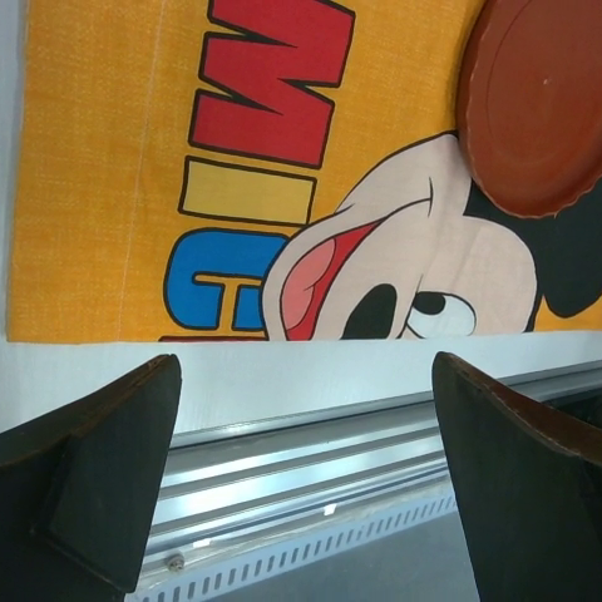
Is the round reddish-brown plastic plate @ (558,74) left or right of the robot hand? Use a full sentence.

The round reddish-brown plastic plate @ (558,74) is positioned to the gripper's right.

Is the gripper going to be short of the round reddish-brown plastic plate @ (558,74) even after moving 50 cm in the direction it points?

no

